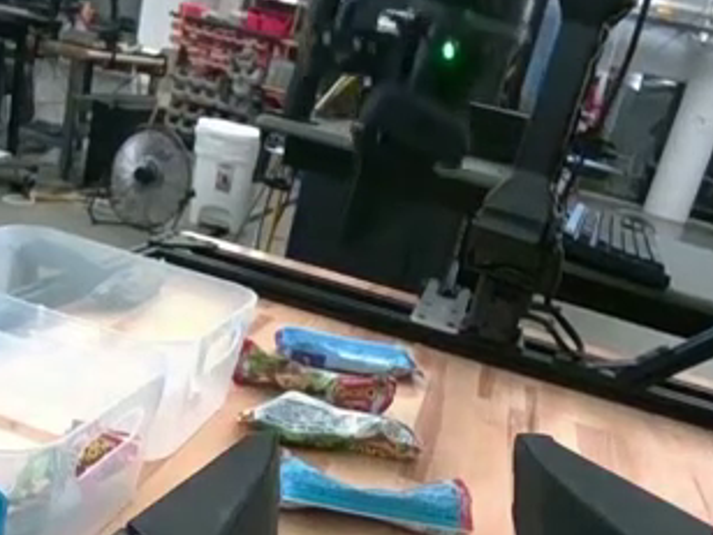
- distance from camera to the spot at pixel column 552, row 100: 0.70 meters.
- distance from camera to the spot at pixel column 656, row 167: 4.62 meters.
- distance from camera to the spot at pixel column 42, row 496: 0.32 meters.
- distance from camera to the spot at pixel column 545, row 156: 0.71 meters.
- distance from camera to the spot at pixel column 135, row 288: 0.60 meters.
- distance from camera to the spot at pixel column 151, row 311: 0.59 meters.
